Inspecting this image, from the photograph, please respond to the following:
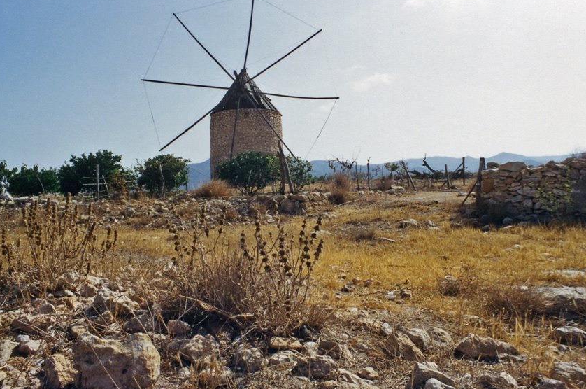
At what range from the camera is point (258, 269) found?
2886 millimetres

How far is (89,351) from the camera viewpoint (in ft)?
6.24

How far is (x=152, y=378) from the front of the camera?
1899 millimetres

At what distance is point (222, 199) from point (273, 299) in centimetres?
1037

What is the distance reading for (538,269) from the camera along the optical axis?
505 centimetres

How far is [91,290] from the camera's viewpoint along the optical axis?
9.58 feet

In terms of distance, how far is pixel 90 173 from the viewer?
18301mm

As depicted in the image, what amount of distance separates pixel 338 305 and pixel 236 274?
92 cm

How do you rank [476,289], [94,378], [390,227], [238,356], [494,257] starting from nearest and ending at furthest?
[94,378]
[238,356]
[476,289]
[494,257]
[390,227]

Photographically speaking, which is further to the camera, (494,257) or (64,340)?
(494,257)

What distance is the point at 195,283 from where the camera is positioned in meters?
2.75

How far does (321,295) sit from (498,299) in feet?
5.40

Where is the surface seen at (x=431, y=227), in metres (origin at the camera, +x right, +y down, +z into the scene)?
(3.02, 0.73, 8.72)

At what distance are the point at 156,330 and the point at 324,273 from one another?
9.51ft

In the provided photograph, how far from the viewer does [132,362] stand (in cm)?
189

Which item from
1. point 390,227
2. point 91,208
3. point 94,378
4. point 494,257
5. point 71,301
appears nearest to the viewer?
point 94,378

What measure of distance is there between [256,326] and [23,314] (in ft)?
4.62

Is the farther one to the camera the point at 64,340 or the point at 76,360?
the point at 64,340

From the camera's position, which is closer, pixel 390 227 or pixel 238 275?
pixel 238 275

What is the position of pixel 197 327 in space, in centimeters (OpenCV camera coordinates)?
(-60, 84, 253)

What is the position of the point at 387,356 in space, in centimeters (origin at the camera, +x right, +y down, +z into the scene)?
(59, 101, 250)

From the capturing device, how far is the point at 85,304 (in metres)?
2.71

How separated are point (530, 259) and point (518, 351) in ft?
11.4
